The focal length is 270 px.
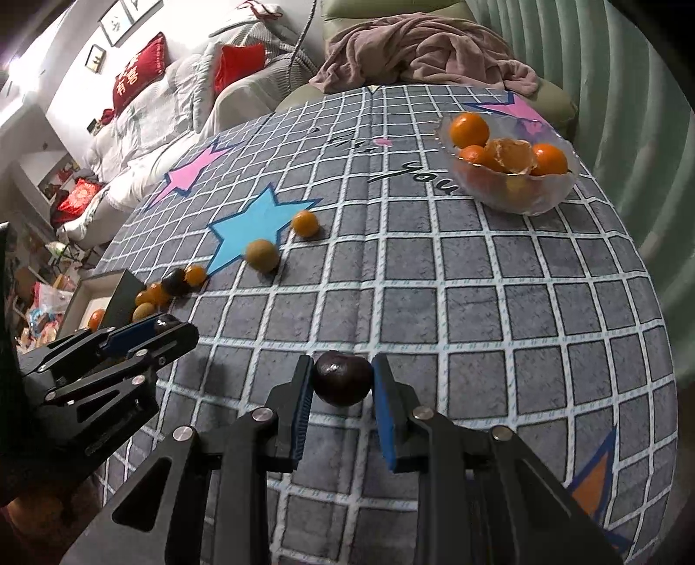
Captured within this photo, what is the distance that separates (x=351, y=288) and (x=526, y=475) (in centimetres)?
14.6

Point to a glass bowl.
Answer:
[510,179]

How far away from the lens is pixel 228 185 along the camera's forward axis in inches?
12.44

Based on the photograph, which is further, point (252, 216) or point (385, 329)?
point (252, 216)

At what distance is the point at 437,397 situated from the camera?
126 millimetres

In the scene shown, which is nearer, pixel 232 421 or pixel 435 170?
pixel 232 421

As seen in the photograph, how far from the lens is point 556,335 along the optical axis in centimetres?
12.0

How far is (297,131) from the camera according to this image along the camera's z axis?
1.180ft

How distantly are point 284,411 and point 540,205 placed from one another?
0.658 ft

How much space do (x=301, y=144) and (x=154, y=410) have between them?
351 mm

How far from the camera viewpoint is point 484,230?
0.17 meters

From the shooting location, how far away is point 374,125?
30.3 centimetres

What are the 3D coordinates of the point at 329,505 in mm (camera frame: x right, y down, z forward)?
(-6, 108, 108)

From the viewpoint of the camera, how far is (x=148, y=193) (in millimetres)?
440

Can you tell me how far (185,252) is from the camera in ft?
0.85

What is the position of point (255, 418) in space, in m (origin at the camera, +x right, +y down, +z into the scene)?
(-0.026, 0.036, 0.071)

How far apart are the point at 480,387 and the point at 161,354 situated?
17.6 cm

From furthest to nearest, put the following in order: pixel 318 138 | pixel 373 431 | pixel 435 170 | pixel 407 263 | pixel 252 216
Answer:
pixel 318 138 > pixel 252 216 > pixel 435 170 > pixel 407 263 > pixel 373 431
